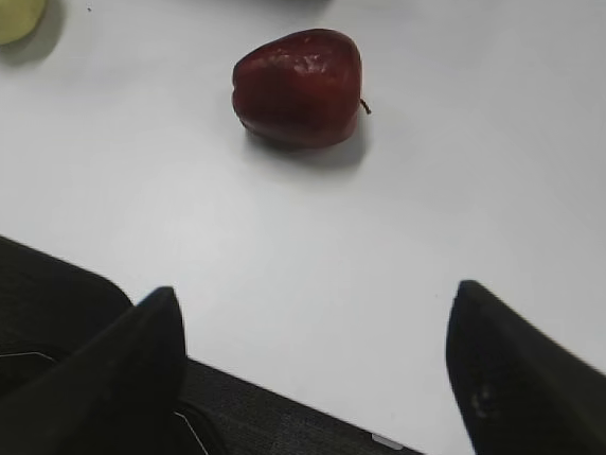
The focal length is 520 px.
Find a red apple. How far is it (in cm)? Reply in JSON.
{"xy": [297, 87], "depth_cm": 29.5}
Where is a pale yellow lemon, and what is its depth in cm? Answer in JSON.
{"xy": [11, 7], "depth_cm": 32.6}
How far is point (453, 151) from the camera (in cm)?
35.6
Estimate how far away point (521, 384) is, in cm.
8.4
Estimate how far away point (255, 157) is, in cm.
34.5
